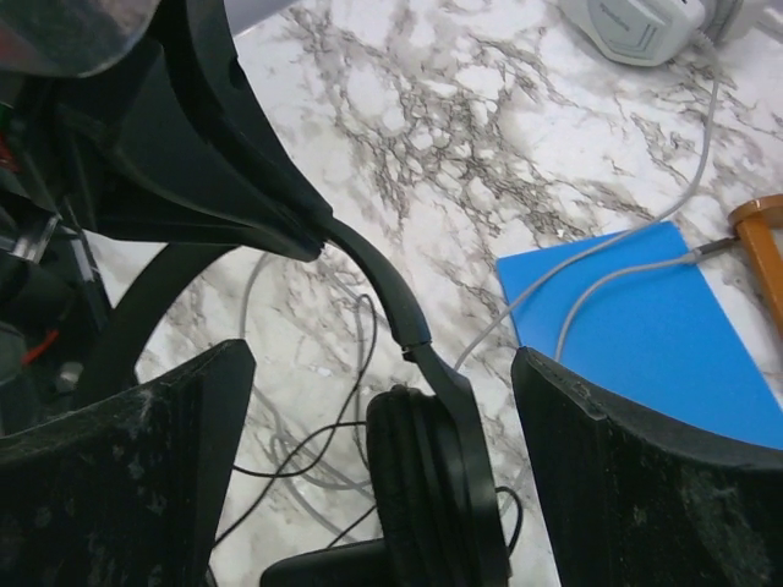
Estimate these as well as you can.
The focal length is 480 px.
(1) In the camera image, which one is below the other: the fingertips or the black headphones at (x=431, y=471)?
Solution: The black headphones at (x=431, y=471).
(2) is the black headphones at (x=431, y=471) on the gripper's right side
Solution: Yep.
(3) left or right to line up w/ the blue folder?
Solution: right
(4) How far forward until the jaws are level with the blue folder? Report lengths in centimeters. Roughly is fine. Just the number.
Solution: 13
